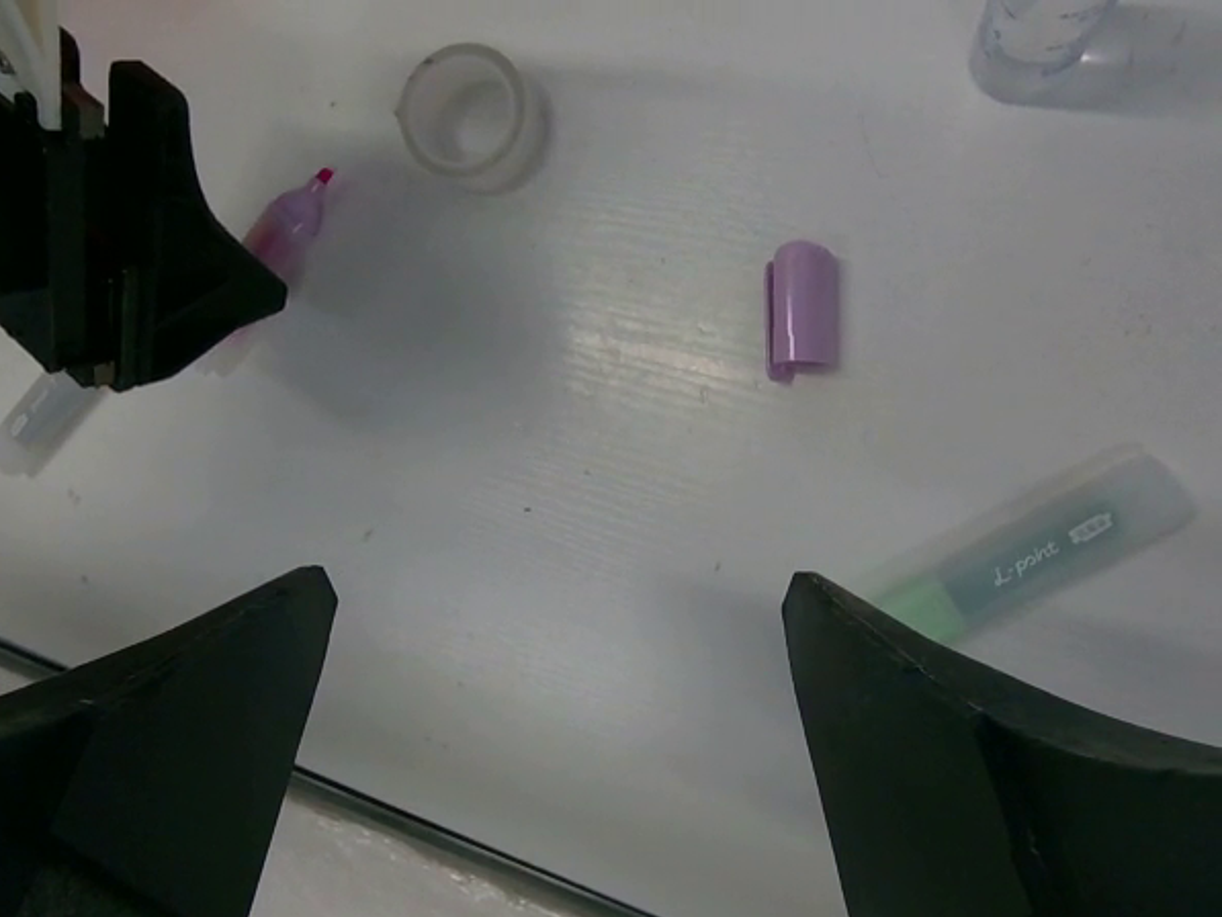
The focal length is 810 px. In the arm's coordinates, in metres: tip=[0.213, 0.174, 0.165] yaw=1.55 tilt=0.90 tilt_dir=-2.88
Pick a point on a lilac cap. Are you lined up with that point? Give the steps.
Lilac cap: at (805, 271)
Spot straight below the gripper: (709, 531)
Gap right in the image ≈ 0.034 m
Gap up in the image ≈ 0.087 m
Image right, in the arm's axes = (cos(yaw), sin(yaw)) = (cos(1.55), sin(1.55)) = (0.021, 1.000)
Image up, in the arm's axes = (-sin(yaw), cos(yaw)) = (-1.000, 0.021)
Move = gap right × image right + gap up × image up = 0.034 × (0.021, 1.000) + 0.087 × (-1.000, 0.021) = (-0.086, 0.036) m
Target = tip + move = (0.213, 0.174) + (-0.086, 0.036) = (0.127, 0.210) m
Length of the move = √((-0.086)² + 0.036²) = 0.093 m
Lined up (within 0.02 m)? 0.093 ≥ 0.02, so no
